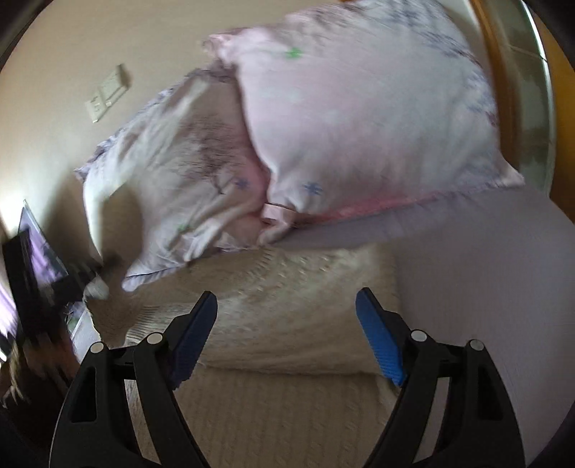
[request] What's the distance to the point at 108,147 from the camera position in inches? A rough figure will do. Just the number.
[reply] 14
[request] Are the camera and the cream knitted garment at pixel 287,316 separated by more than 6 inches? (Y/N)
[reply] Y
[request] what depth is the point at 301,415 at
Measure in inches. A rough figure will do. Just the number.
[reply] 6
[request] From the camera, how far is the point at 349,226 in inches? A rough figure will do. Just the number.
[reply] 13
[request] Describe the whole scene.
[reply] A beige garment lies partly folded on a grey-covered bed, with pale, patterned pillows propped up behind it. Black gripper fingers with blue tips reach in from the bottom, and a blurred dark shape is at the left near a raised part of the fabric. A light-coloured wall with a switch or socket plate is in the background.
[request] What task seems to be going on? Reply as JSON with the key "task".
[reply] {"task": "folding a beige garment on a bed"}
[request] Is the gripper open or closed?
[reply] The gripper is open, with its two fingers spread apart.
